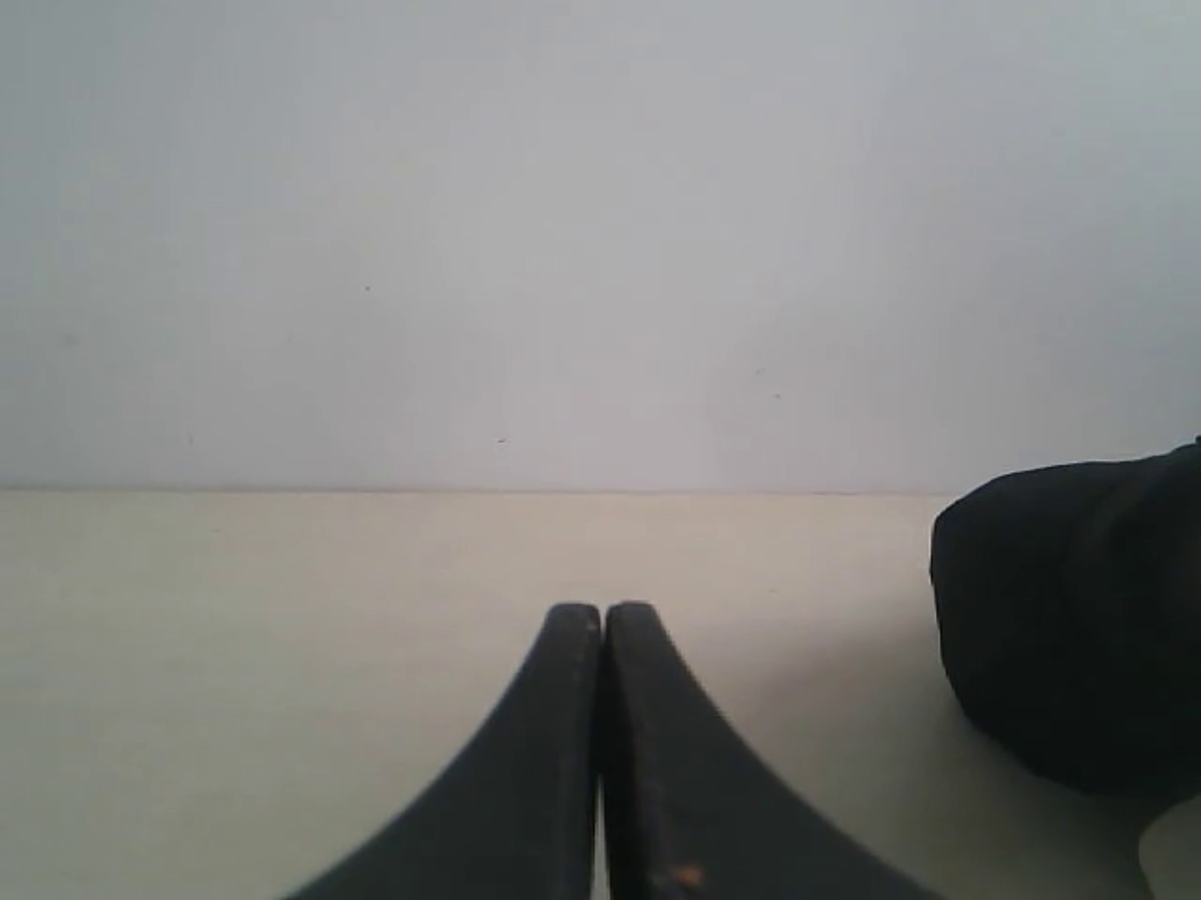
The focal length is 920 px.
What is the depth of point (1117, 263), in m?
0.65
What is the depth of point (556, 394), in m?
0.70
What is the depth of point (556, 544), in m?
0.66
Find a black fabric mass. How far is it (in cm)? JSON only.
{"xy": [1064, 567], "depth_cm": 36.3}
